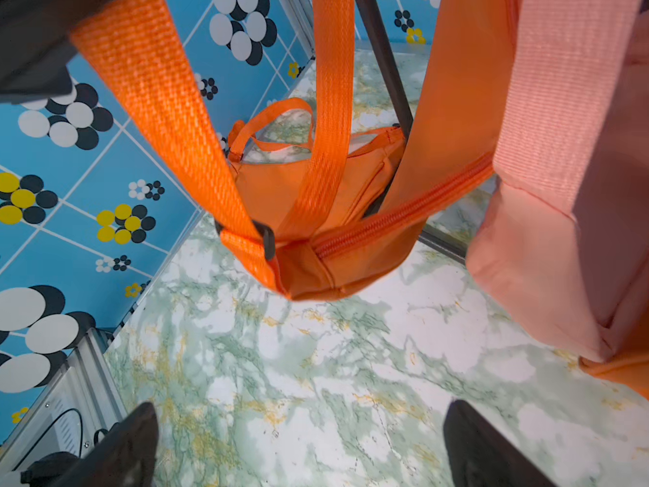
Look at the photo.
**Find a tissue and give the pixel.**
no tissue visible

**Distance of point (611, 360) from the lens, in centimetres? Just the number.**
21

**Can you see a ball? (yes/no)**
no

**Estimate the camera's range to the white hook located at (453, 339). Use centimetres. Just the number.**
no white hook visible

